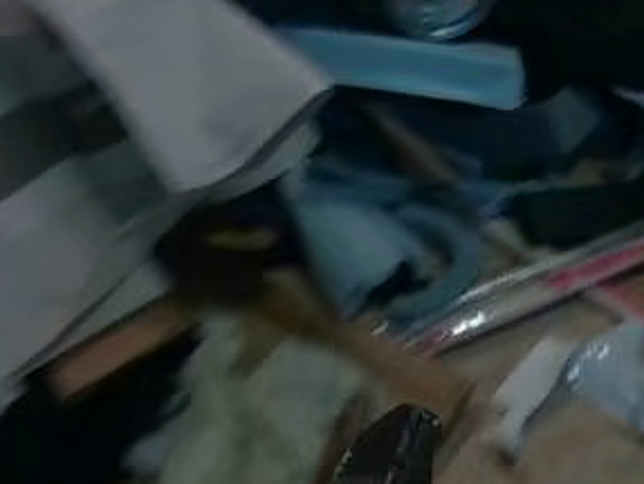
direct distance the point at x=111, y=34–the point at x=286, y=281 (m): 0.112
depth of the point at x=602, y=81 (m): 0.401
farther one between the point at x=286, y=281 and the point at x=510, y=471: point at x=286, y=281
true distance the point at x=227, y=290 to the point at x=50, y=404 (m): 0.079
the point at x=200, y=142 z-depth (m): 0.297
